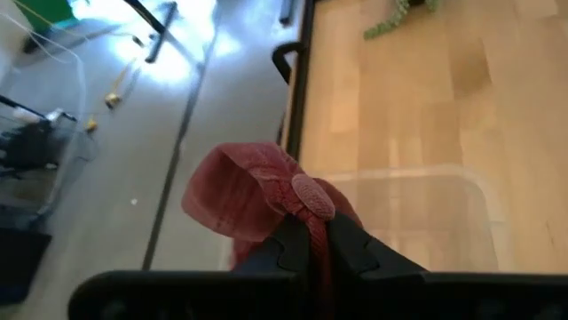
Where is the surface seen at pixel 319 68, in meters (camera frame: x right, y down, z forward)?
(0.065, -0.182, 0.555)

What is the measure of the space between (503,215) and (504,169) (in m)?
0.060

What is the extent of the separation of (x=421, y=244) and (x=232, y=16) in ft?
8.165

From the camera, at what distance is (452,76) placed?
1.436 feet

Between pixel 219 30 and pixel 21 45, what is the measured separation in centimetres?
329.2

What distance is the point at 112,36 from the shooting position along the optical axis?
3.200 meters

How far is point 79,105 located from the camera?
9.424 feet

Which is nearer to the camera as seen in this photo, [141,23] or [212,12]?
[212,12]

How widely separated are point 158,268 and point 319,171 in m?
1.531

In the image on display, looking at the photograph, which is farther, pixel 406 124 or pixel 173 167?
pixel 173 167

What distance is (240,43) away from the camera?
2187 mm

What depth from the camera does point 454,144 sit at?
15.59 inches

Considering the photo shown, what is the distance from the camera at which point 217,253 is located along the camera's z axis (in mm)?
1507

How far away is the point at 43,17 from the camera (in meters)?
3.558

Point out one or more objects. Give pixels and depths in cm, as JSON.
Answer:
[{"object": "hat", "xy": [306, 197], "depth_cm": 9.4}]

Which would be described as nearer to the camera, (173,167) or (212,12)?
(173,167)

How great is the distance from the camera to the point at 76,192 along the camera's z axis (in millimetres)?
2294

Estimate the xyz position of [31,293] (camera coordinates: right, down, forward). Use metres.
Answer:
(-1.809, 0.924, 2.020)
